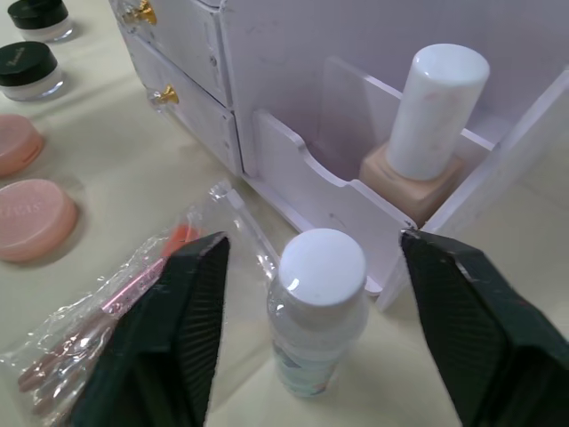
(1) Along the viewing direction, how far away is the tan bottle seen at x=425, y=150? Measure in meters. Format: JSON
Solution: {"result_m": 0.125}
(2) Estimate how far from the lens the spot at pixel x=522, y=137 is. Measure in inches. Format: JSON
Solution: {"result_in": 5.0}
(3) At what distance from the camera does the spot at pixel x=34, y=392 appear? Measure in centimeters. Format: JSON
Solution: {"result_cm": 16.2}
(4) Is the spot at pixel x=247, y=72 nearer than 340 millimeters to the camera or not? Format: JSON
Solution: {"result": true}
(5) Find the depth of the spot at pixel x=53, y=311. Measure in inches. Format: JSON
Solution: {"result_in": 7.3}
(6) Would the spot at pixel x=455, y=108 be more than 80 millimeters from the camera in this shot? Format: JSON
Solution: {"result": true}
